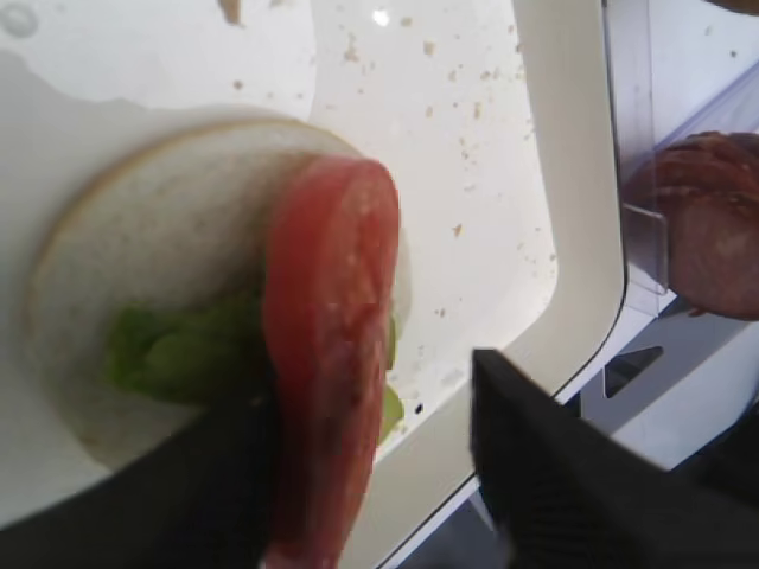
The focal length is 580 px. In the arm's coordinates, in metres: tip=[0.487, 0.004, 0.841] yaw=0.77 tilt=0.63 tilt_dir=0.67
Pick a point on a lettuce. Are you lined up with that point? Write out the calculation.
Lettuce: pixel (179, 355)
Going straight down, the gripper lands at: (378, 385)
Offset right in the image ≈ -0.033 m
Offset up in the image ≈ 0.009 m
Image right, in the arm's axes = (cos(yaw), sin(yaw)) = (cos(0.77), sin(0.77)) = (0.718, 0.696)
Image up, in the arm's axes = (-sin(yaw), cos(yaw)) = (-0.696, 0.718)
Move = offset right * image right + offset up * image up = -0.033 * (0.718, 0.696) + 0.009 * (-0.696, 0.718) = (-0.030, -0.017) m
Goal = tip + move = (0.487, 0.004) + (-0.030, -0.017) = (0.457, -0.013) m
Distance to move = sqrt((-0.030)^2 + (-0.017)^2) = 0.034 m
Lined up (within 0.02 m)? 0.034 >= 0.02, so no
